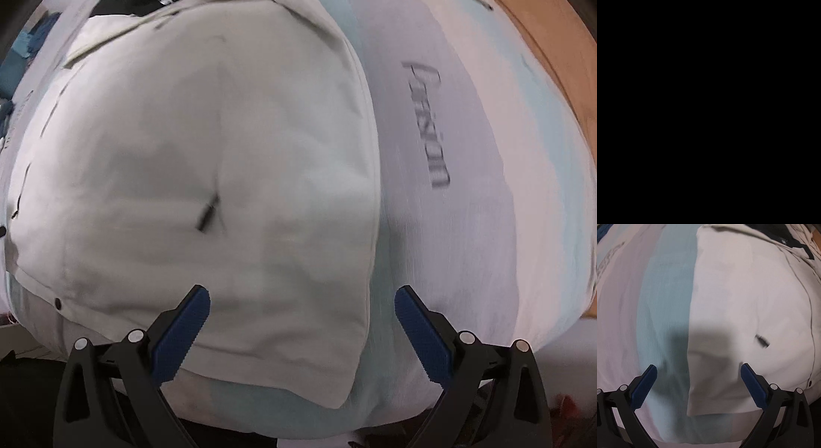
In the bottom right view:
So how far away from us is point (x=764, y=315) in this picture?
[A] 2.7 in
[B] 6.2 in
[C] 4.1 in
[B]
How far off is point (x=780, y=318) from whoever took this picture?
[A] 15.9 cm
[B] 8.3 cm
[A]
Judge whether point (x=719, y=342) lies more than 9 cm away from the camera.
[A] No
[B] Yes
[B]
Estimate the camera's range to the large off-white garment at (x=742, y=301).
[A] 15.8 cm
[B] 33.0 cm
[A]
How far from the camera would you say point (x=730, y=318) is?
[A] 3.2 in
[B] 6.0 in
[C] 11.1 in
[B]
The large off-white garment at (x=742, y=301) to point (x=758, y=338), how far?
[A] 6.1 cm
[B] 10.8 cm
[A]
